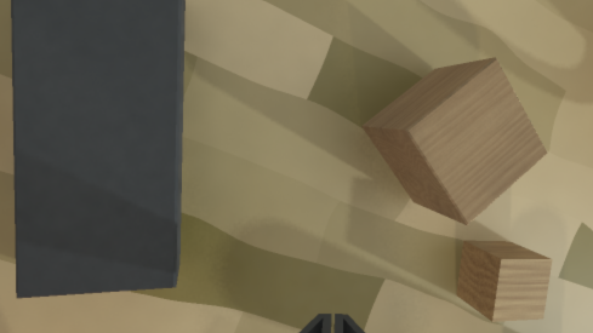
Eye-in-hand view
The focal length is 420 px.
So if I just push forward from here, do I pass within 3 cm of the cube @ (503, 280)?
No.

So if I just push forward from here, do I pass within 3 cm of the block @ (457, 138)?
No.

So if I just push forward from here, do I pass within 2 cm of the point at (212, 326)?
No.

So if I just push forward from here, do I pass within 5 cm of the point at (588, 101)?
No.

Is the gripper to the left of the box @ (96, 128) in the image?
No.

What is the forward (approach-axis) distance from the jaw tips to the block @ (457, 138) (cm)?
~1.5 cm.

